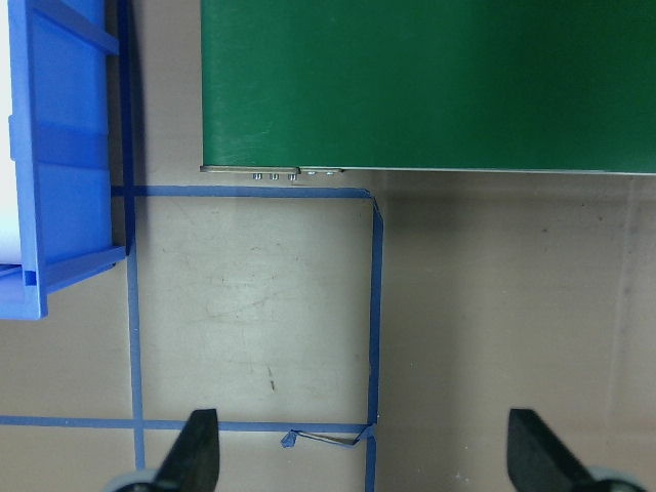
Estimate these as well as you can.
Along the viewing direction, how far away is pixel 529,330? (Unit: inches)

About 18.4 in.

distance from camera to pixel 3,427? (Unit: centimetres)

About 49.0 cm.

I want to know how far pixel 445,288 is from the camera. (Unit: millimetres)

About 464 mm.

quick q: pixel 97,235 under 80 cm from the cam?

Yes.

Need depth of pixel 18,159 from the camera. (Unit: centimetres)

About 31.8 cm.

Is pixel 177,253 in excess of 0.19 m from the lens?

Yes.

